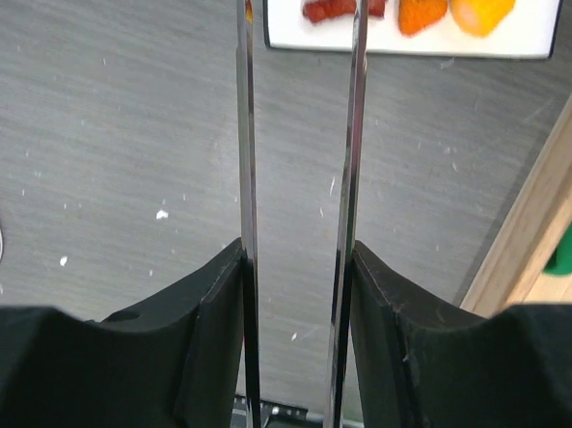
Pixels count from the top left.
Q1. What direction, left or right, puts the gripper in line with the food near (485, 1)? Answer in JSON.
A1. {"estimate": "right"}

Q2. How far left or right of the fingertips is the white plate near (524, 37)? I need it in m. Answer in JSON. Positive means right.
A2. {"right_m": 0.164}

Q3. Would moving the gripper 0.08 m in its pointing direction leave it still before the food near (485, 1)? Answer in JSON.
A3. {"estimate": true}

